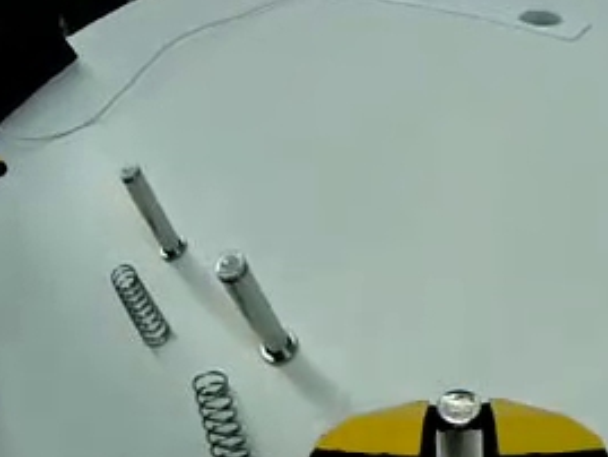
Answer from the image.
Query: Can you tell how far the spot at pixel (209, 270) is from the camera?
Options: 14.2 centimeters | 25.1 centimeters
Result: 25.1 centimeters
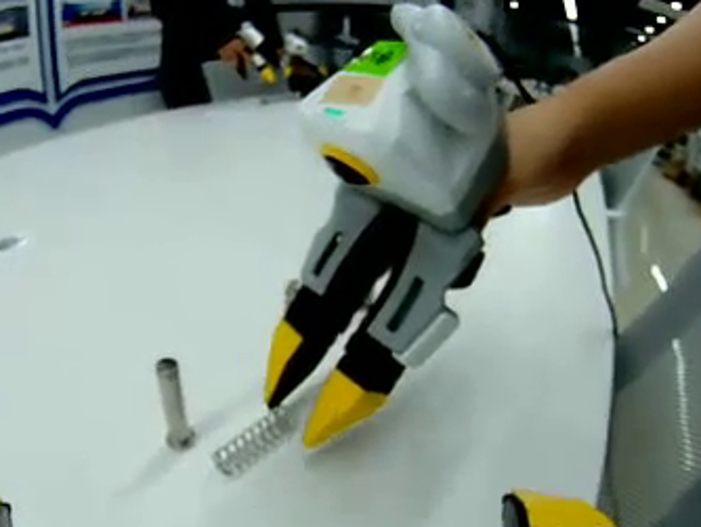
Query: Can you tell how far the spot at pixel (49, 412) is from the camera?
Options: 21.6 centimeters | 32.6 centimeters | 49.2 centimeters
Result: 21.6 centimeters
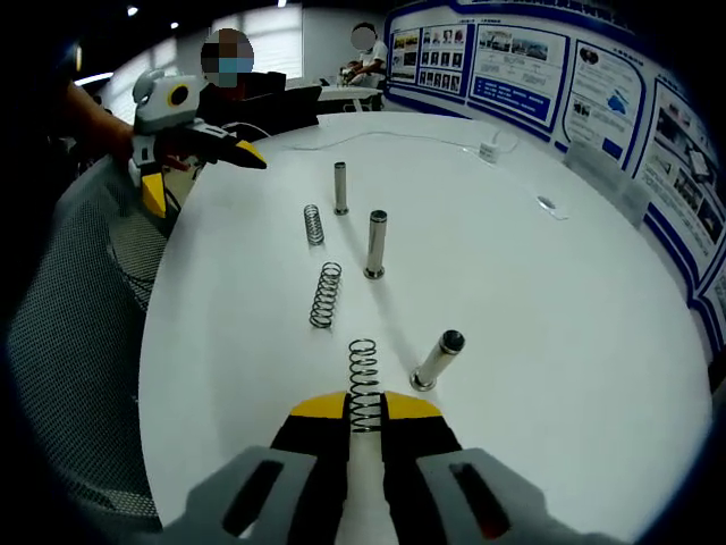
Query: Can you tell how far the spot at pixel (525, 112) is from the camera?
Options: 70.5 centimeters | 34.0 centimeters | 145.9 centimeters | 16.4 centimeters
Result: 145.9 centimeters
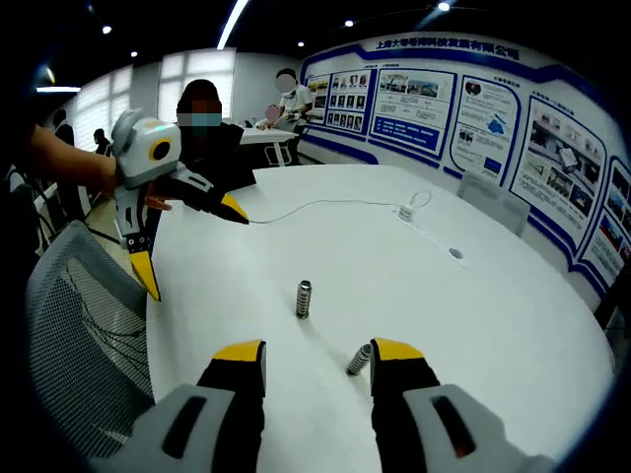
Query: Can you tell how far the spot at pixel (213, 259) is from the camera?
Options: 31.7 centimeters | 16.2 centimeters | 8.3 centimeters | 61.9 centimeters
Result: 31.7 centimeters
